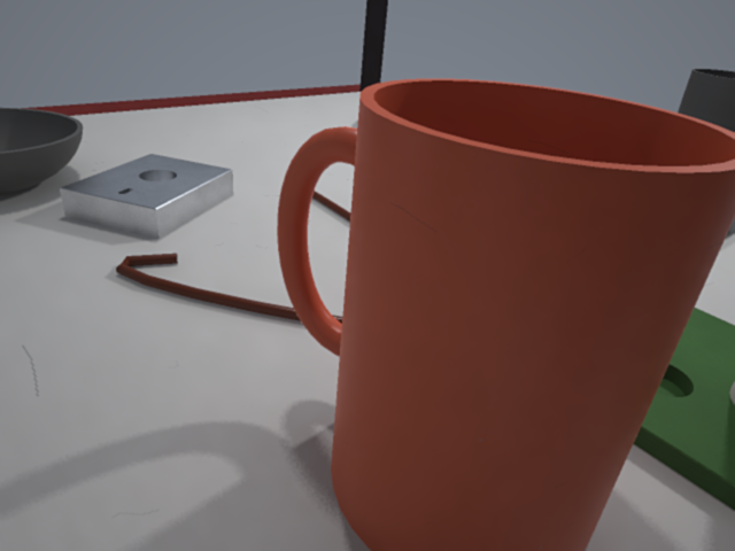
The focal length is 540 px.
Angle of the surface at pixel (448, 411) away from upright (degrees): 0°
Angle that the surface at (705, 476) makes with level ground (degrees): 89°
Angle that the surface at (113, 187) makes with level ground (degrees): 0°
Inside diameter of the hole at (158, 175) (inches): 0.9 in
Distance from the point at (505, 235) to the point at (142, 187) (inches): 10.6 in
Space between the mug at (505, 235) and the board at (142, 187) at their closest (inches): 5.2 in
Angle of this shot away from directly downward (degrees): 61°
